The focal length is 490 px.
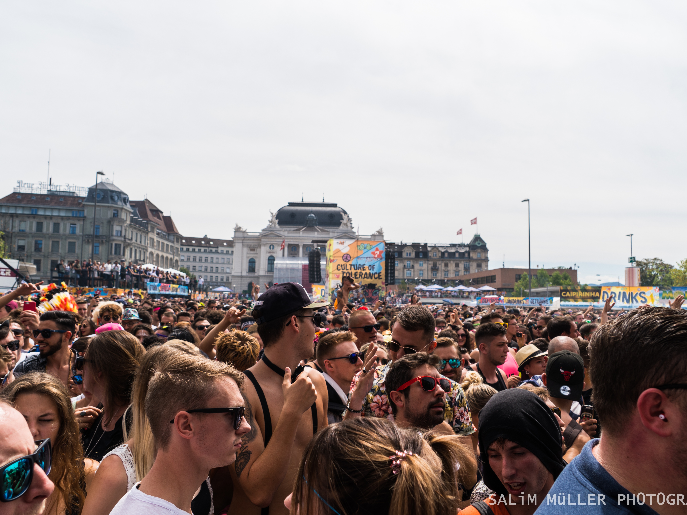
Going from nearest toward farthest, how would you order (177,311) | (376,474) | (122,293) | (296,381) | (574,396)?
(376,474) → (296,381) → (574,396) → (177,311) → (122,293)

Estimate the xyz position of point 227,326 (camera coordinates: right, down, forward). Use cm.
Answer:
(-146, 87, 616)

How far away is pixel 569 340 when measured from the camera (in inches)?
195

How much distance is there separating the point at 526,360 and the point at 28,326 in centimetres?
677

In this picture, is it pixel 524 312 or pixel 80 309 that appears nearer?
pixel 80 309

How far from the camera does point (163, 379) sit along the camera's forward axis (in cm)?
212

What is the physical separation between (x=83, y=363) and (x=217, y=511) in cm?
145

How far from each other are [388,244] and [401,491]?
29082mm

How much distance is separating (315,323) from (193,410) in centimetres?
134

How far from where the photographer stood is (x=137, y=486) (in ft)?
6.37

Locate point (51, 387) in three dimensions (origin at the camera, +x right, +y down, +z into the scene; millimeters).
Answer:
(-1559, 698, 2642)

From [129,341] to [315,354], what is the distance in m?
2.01

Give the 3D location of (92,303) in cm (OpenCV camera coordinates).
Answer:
(-702, 129, 1381)

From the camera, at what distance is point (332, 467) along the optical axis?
1563 mm

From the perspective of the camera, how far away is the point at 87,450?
3.10 metres

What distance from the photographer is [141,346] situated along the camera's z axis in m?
3.37

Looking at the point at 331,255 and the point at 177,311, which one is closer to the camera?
the point at 177,311

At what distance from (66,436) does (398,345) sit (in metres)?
2.73

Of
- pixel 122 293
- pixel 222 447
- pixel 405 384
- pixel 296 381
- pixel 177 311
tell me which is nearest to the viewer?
pixel 222 447

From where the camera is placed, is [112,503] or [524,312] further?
[524,312]

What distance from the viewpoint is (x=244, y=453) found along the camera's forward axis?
255cm

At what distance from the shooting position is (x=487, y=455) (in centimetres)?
237

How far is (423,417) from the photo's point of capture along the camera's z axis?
10.3ft
